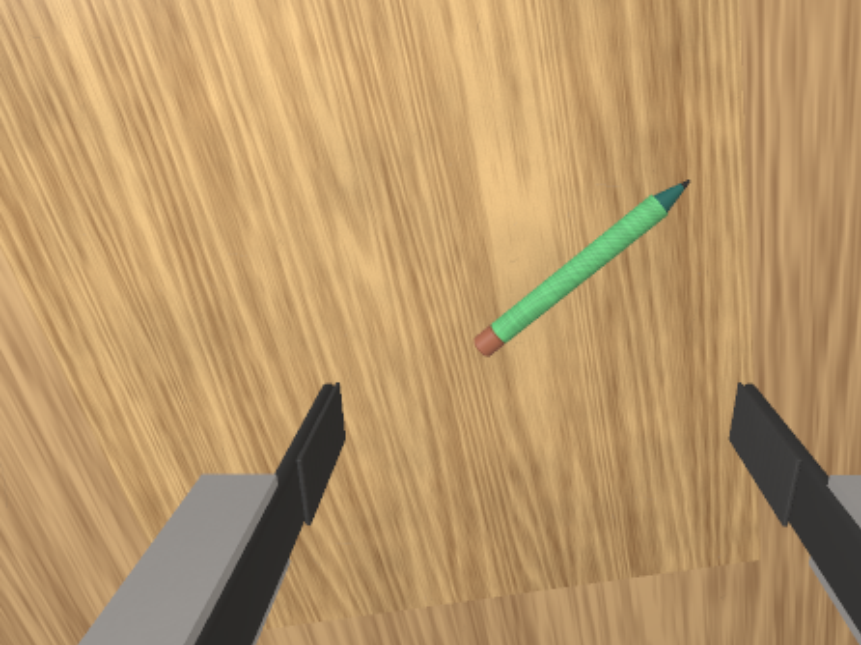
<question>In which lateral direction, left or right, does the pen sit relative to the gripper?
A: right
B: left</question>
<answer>A</answer>
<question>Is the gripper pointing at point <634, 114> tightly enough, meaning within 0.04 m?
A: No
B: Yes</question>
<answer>A</answer>
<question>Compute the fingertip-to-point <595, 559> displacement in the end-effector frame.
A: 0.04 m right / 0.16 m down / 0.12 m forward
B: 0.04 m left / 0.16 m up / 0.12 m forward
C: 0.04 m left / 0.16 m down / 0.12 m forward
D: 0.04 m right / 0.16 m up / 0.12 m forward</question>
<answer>A</answer>
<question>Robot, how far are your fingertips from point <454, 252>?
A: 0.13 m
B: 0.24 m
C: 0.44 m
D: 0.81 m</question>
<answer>A</answer>
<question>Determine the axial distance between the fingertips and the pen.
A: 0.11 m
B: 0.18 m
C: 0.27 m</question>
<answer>A</answer>
